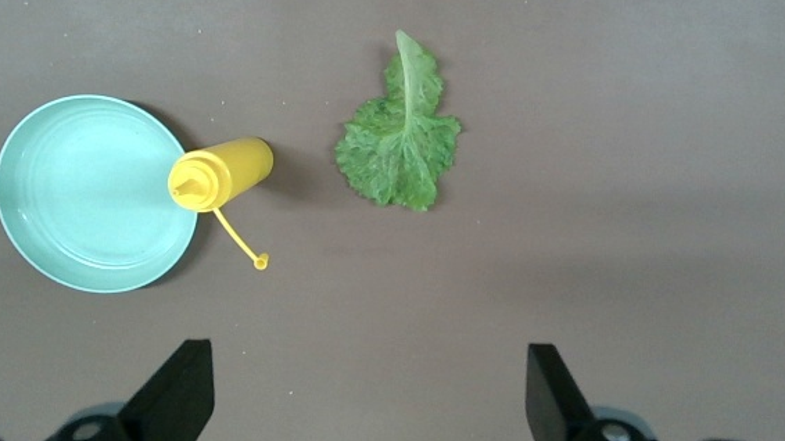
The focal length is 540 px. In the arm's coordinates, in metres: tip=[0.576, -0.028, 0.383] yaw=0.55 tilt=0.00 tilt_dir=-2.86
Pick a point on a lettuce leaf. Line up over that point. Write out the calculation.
Lettuce leaf: at (405, 137)
Spot straight below the gripper: (396, 177)
Offset right in the picture: about 0.010 m
Offset up in the picture: about 0.040 m
Picture right, in the arm's axes = (cos(yaw), sin(yaw)) = (cos(0.55), sin(0.55)) = (0.853, 0.523)
Picture up, in the arm's axes = (-sin(yaw), cos(yaw)) = (-0.523, 0.853)
Move = offset right * picture right + offset up * picture up = 0.010 * (0.853, 0.523) + 0.040 * (-0.523, 0.853) = (-0.012, 0.039) m
Target = tip + move = (0.576, -0.028) + (-0.012, 0.039) = (0.564, 0.011) m
Length of the move = sqrt((-0.012)^2 + 0.039^2) = 0.041 m
Lined up to begin with (within 0.02 m)? 0.041 >= 0.02, so no
